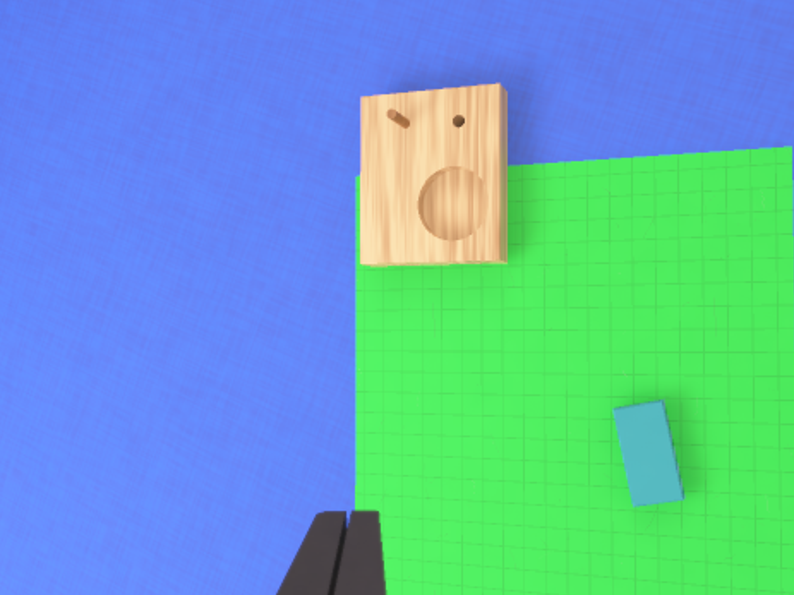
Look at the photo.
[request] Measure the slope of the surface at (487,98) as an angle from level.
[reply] about 0°
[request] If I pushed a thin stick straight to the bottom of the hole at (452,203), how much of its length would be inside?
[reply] about 9 millimetres
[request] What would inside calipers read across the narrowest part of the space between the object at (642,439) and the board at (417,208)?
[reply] about 104 millimetres
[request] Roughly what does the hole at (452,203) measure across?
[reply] about 43 millimetres
